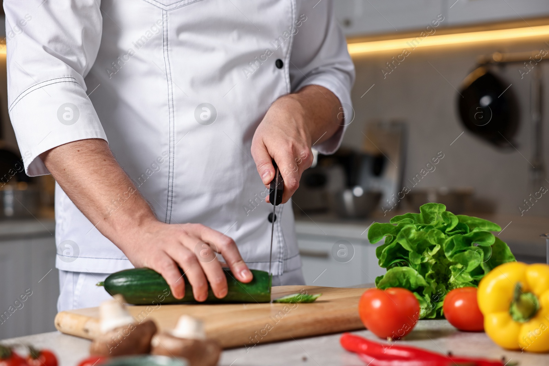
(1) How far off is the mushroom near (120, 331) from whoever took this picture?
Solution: 86.4 cm
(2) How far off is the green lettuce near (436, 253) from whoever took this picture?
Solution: 109.8 cm
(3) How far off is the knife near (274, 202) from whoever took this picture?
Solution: 116.0 cm
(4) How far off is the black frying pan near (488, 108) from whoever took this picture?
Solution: 226.9 cm
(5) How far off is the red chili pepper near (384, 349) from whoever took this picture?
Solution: 91.0 cm
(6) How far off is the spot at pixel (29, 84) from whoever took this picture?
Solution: 111.8 cm
